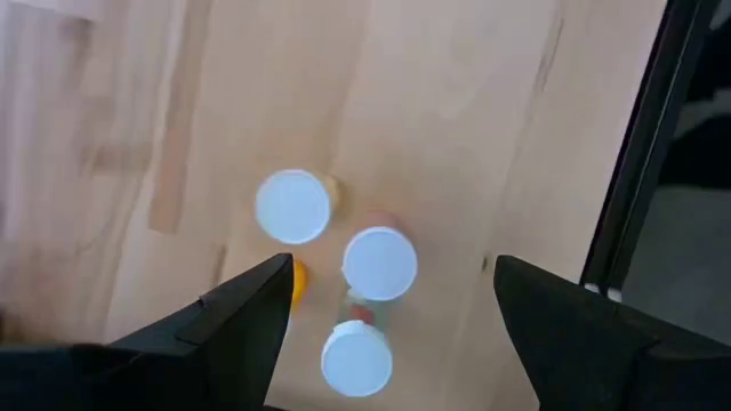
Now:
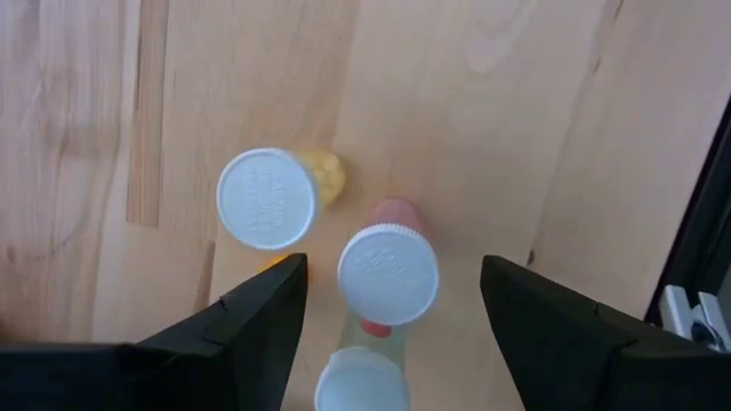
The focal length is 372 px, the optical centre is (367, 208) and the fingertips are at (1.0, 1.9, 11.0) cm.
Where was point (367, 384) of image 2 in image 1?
[362, 348]
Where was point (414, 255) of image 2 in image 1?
[400, 250]
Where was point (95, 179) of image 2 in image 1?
[123, 193]
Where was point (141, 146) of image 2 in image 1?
[167, 164]
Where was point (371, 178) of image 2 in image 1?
[363, 195]
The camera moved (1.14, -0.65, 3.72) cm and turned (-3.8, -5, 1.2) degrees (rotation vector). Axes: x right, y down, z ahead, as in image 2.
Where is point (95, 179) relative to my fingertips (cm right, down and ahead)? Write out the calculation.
In image 1: (123, 193)
Lens distortion: small
Without the rotation = (123, 193) rotated by (3.8, 5, -1.2) degrees = (166, 174)
Disparity in x = 166 − 95 = 71 px
Pixels from centre = 166 − 367 = -201 px
Depth = (focal length × move right − pixels from centre × move ahead) / disparity = (372 × 1.14 − (-201) × 3.72) / 71 = (424.08 − (-747.72)) / 71 = 1171.8 / 71 = 16.5 cm
Right of the camera ≈ -12.3 cm
Down from the camera ≈ -1.3 cm
Offset = (right, down, depth) − fingertips = (-12.3, -1.3, 16.5) − (1.0, 1.9, 11.0) = (-13.3, -3.2, 5.5) cm
Would closing now pinch that exact spot? no
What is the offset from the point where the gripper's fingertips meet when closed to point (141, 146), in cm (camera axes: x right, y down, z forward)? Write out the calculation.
In image 1: (167, 164)
Lens distortion: small
Without the rotation = (167, 164) rotated by (3.8, 5, -1.2) degrees = (204, 145)
Disparity in x = 204 − 141 = 63 px
Pixels from centre = 204 − 367 = -163 px
Depth = (focal length × move right − pixels from centre × move ahead) / disparity = (372 × 1.14 − (-163) × 3.72) / 63 = (424.08 − (-606.36)) / 63 = 1030.44 / 63 = 16.4 cm
Right of the camera ≈ -10.2 cm
Down from the camera ≈ -2.7 cm
Offset = (right, down, depth) − fingertips = (-10.2, -2.7, 16.4) − (1.0, 1.9, 11.0) = (-11.2, -4.6, 5.4) cm
Would closing now pinch that exact spot? no
